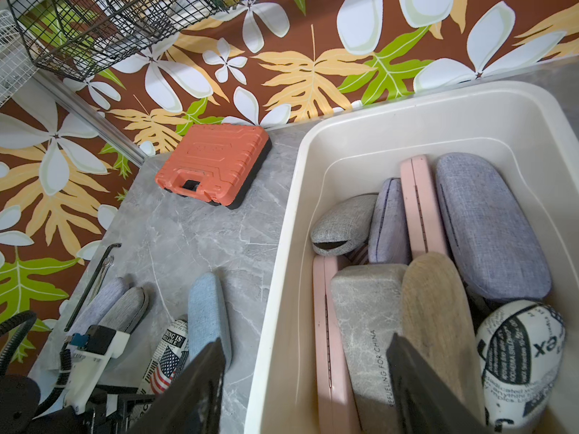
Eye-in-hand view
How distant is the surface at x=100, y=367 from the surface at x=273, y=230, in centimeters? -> 30.1 cm.
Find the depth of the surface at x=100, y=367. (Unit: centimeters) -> 31.9 cm.
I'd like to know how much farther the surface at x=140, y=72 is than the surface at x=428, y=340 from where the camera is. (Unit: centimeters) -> 45.8 cm.
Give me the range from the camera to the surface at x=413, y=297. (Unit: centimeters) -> 14.9 cm.
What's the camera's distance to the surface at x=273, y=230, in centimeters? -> 47.3 cm.
